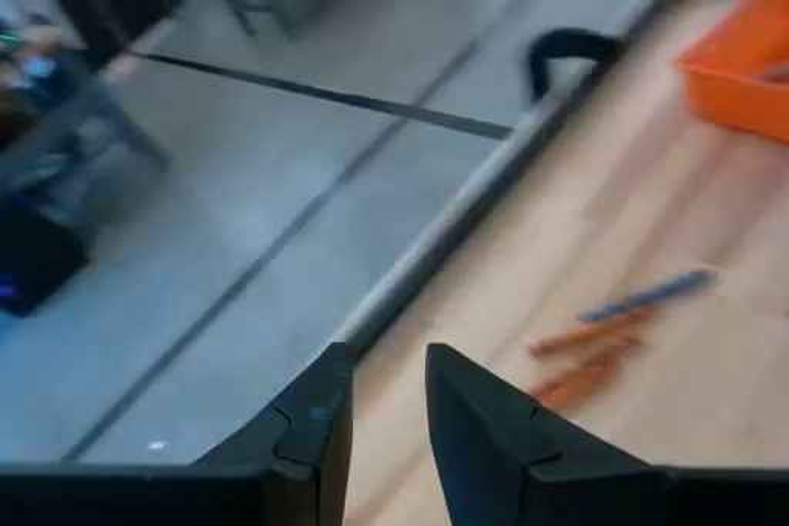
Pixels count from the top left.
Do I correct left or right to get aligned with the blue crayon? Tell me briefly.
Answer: Right.
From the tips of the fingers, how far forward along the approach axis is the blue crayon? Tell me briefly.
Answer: 228 millimeters in the pointing direction.
